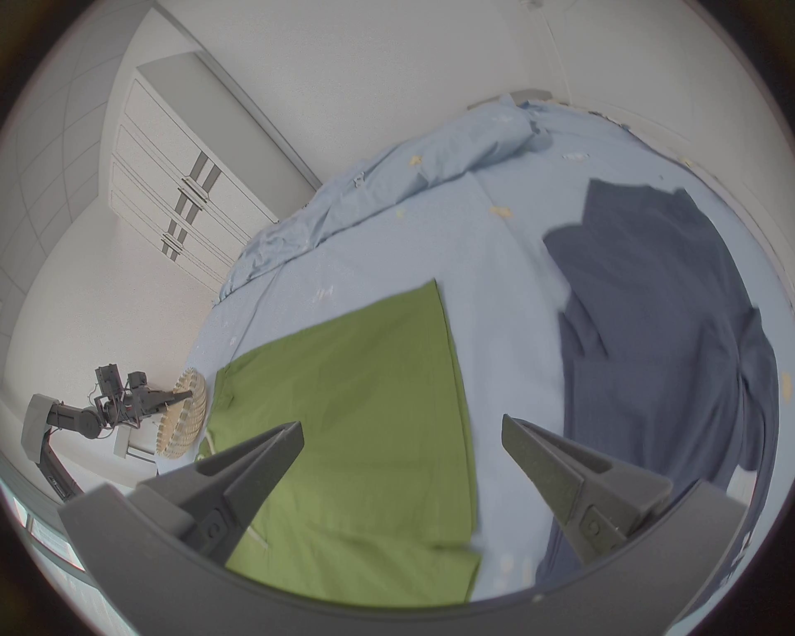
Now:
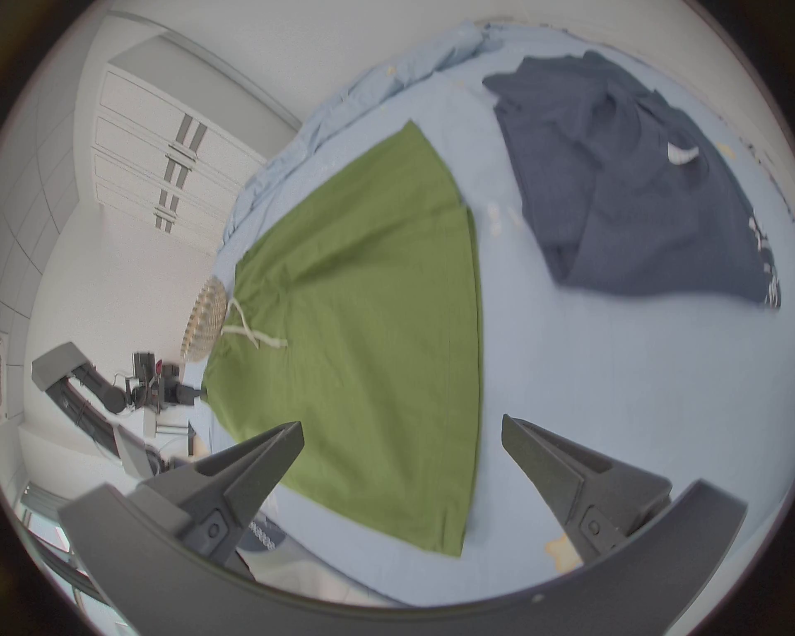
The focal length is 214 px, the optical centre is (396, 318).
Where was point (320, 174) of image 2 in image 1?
[315, 299]
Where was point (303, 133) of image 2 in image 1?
[310, 214]
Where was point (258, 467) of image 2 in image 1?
on the gripper
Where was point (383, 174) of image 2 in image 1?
[385, 387]
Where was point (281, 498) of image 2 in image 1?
out of view
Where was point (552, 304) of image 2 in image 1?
out of view
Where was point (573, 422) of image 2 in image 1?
out of view
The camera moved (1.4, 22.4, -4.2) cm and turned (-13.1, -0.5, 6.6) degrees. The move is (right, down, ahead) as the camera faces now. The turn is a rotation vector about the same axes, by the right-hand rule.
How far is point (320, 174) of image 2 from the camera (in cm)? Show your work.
In image 1: (315, 299)
Lens distortion: too large to triangulate
Estimated depth ≈ 42.5 cm
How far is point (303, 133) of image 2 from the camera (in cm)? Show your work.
In image 1: (310, 214)
Lens distortion: too large to triangulate
Estimated depth ≈ 57.0 cm
